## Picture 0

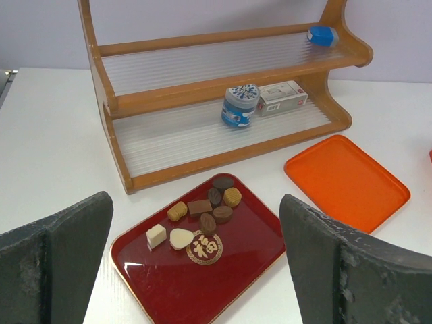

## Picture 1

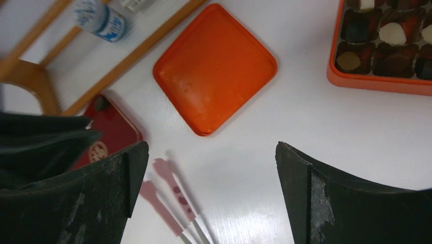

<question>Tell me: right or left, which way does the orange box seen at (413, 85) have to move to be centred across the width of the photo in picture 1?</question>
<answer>left</answer>
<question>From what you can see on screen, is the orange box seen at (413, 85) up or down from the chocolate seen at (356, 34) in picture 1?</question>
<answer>down</answer>
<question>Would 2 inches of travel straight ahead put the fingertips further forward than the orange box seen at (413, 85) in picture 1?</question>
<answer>No.</answer>
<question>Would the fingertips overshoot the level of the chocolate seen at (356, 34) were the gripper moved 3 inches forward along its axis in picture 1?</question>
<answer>No.</answer>
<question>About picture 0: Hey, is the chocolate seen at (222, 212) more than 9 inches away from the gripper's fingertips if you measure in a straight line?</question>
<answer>Yes.</answer>
